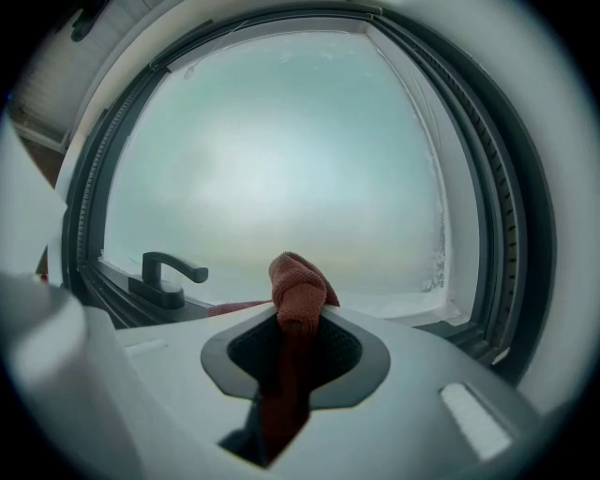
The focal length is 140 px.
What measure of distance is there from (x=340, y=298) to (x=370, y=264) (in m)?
0.05

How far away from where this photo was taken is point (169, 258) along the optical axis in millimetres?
112

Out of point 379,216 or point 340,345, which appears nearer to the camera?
point 340,345

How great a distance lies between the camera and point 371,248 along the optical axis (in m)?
0.14

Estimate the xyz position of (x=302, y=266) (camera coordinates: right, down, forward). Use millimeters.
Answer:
(1, 21, 98)

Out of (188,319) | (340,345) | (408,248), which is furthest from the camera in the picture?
(408,248)

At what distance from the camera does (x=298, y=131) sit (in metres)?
0.16

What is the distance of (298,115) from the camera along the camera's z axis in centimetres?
16.0

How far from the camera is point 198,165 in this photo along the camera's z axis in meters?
0.17

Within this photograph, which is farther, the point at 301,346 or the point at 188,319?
the point at 188,319

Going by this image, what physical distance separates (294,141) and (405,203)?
0.15 metres

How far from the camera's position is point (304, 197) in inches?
5.93

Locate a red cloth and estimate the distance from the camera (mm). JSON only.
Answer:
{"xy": [298, 281], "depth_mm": 90}

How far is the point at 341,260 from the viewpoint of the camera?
142mm

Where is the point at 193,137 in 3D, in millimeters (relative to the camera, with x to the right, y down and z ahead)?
(-181, -167, 175)

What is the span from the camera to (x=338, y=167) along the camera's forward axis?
15.0 cm

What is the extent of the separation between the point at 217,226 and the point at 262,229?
0.06m

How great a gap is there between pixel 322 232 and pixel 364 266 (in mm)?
57
